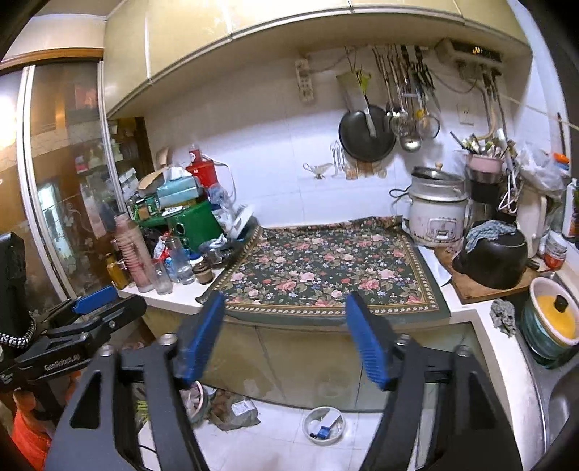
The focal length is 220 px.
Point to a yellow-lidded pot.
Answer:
(553, 315)

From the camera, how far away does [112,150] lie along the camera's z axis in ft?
2.825

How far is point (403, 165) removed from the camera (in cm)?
82.1

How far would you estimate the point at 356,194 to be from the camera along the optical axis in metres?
0.938

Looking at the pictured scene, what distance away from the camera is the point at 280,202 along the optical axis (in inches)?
41.54

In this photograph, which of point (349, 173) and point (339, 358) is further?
point (349, 173)

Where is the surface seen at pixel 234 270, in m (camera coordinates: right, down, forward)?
(-0.194, 0.120, 0.858)

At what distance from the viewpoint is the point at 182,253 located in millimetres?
792

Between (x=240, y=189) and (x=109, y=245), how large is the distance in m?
0.767

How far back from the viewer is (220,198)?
3.167 ft

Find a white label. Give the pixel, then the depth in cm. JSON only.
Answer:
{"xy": [237, 411], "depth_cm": 88.6}

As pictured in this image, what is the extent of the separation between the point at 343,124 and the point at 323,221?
461mm

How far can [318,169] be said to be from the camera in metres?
0.939

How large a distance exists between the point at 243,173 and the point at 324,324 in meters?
0.793

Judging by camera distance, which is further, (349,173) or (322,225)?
(322,225)

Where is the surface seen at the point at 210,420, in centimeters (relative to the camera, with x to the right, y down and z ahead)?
(-38.5, 95.7, 84.0)

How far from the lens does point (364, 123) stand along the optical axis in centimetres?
72.1

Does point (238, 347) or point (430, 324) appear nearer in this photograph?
point (430, 324)

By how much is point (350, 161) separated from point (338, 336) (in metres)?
0.693
